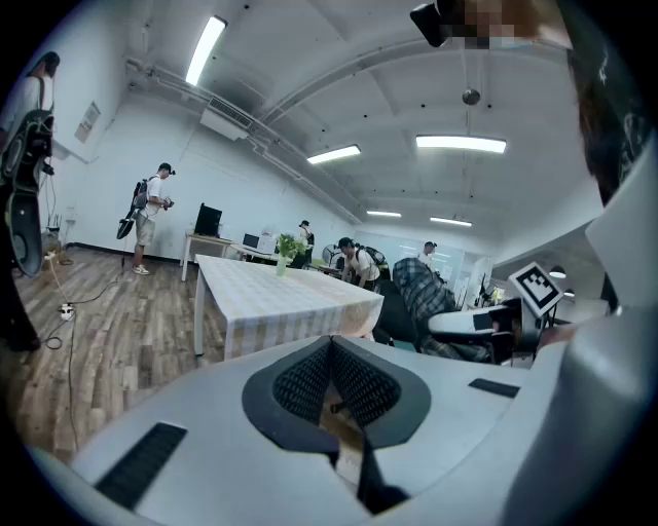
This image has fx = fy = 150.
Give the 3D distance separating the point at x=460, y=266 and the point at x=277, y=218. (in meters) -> The distance is about 5.63m.
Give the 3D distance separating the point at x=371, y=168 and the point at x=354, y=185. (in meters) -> The distance is about 1.28m.
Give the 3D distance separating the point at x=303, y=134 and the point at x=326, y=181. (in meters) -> The distance is about 1.58m.
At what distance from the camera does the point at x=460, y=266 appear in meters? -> Somewhere near 4.09m.
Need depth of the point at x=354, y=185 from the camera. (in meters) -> It's 4.92m away.
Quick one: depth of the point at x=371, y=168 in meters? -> Roughly 3.69m from the viewpoint.
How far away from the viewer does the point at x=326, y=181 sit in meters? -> Somewhere near 4.31m.
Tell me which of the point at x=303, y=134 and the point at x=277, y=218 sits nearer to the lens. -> The point at x=303, y=134 is nearer.
